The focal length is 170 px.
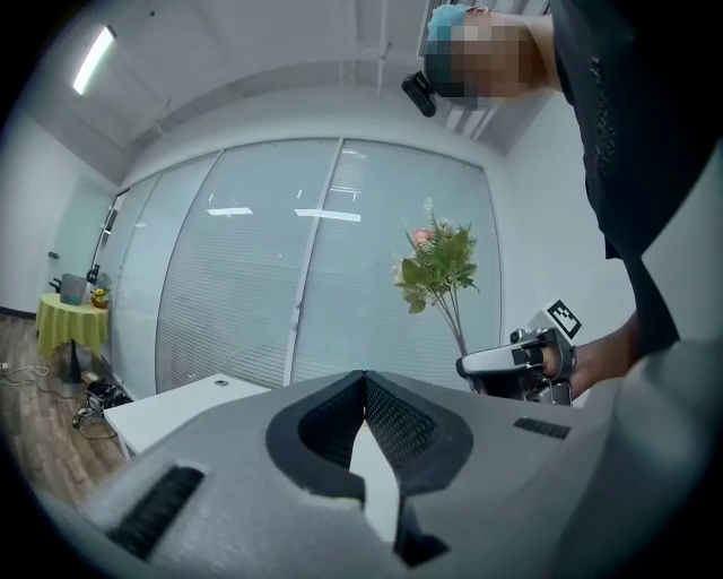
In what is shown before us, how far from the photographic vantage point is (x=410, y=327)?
76.6 centimetres

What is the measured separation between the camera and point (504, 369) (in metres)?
0.147

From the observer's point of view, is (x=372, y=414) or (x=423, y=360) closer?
(x=372, y=414)

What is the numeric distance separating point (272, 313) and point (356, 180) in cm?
87.3

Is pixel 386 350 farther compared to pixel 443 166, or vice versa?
pixel 443 166

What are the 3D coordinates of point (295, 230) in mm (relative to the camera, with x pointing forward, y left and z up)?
(848, 347, 312)

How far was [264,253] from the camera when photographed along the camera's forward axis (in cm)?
82.5

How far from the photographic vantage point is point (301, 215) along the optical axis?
86.3 centimetres

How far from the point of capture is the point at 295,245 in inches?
32.77

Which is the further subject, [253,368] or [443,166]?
[443,166]

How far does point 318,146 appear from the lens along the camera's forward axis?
3.141 feet

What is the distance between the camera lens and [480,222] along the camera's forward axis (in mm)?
867

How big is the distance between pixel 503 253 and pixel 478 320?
1.408 feet

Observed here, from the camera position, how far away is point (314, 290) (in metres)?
0.795

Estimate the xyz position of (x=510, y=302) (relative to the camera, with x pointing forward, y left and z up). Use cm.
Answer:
(75.9, -81.9, -7.6)

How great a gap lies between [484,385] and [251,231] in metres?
1.123

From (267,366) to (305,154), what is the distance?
1309 mm
